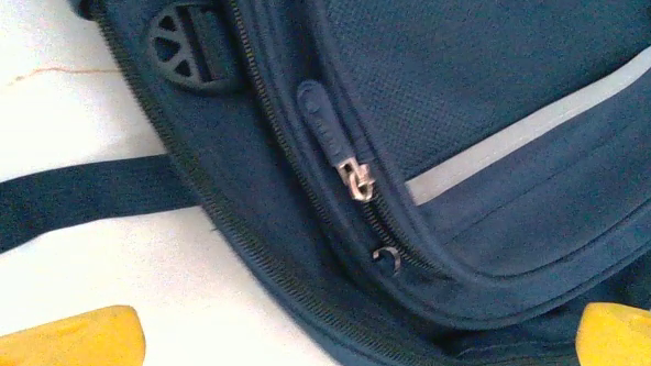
Quick one: depth of the navy fabric seen at [42, 202]?
17.1 centimeters.
My fingers vs the navy fabric seen at [42, 202]: how far apart, left to right?
Left 12.6 centimeters.
